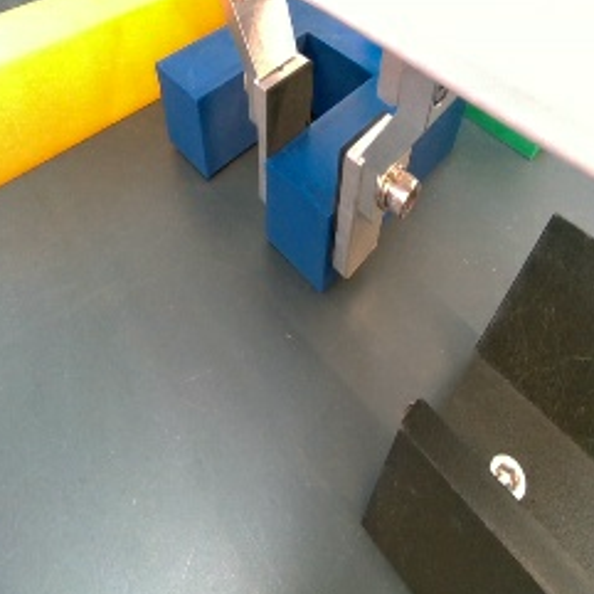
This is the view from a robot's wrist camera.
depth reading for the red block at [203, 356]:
not found
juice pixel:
not in the image
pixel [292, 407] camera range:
4.9 inches
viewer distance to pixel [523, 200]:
6.9 inches
